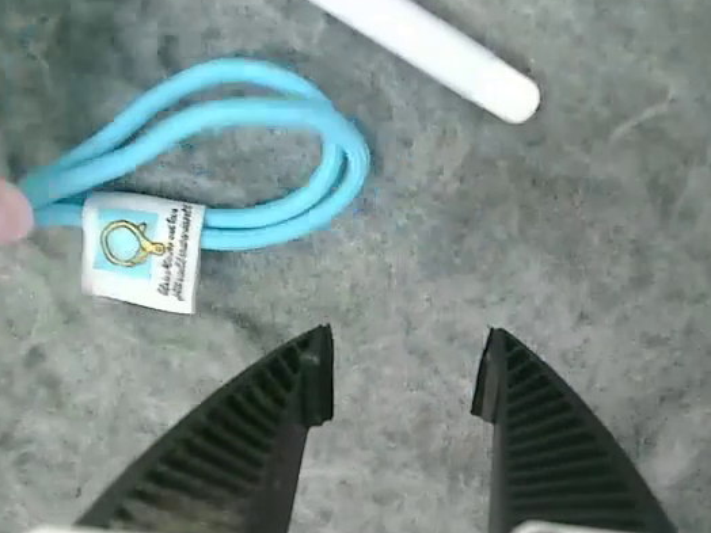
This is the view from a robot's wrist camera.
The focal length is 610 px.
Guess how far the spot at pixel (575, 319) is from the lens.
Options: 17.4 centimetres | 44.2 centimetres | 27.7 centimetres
17.4 centimetres
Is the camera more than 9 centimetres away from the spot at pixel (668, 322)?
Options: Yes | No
Yes
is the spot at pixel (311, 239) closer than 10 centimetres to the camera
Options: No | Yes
No
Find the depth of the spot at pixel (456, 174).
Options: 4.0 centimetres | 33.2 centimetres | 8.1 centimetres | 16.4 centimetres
16.4 centimetres
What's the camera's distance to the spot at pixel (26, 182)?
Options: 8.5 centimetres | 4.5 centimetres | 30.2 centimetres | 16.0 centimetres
16.0 centimetres
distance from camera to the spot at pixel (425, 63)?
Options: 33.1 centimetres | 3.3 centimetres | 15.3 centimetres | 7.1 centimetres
15.3 centimetres
